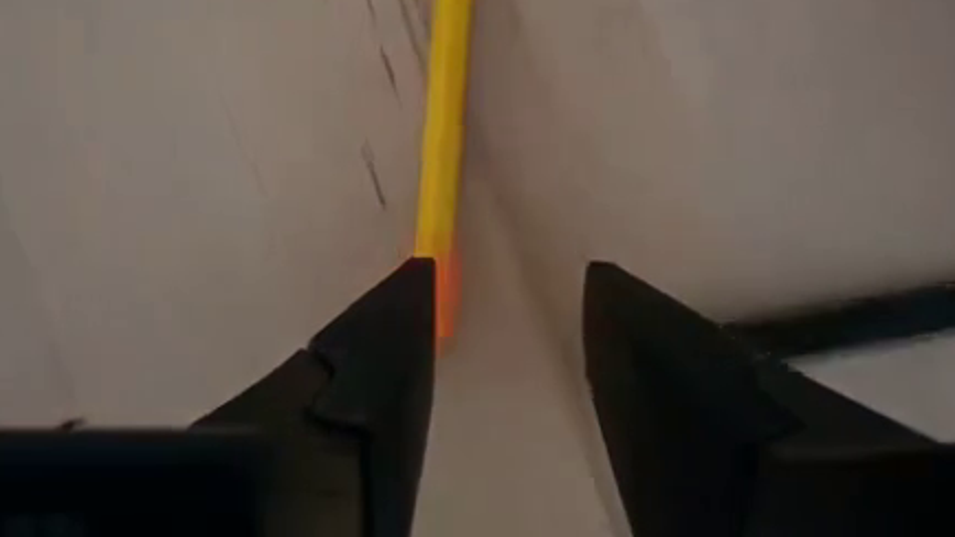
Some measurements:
**Question:** Does the direction the gripper faces take it within 1.6 cm of the yellow pencil at 454,36? Yes or no?
**Answer:** no

**Question:** For this image, determine the depth of the yellow pencil at 454,36. Measure in centimetres. Digits only.
**Answer:** 14.9

